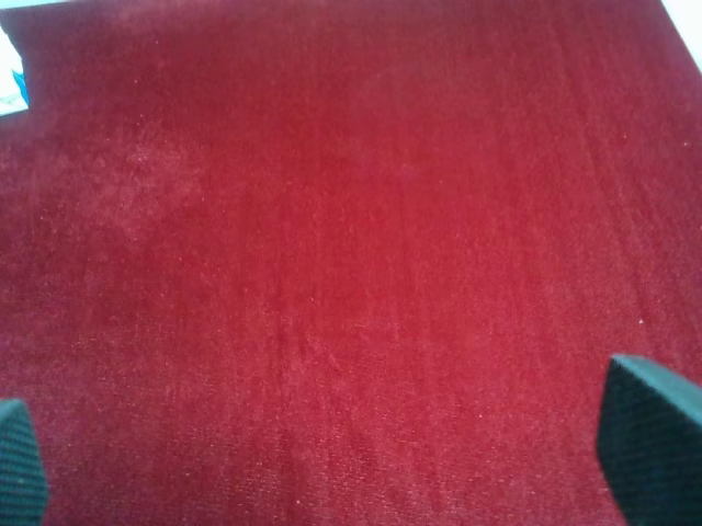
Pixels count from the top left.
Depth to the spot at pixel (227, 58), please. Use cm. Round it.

54

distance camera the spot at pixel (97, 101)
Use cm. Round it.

52

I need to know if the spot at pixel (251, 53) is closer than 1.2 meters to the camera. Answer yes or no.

Yes

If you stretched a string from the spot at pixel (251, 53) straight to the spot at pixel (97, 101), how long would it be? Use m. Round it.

0.13

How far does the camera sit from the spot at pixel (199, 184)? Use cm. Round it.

47

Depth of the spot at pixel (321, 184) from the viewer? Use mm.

469

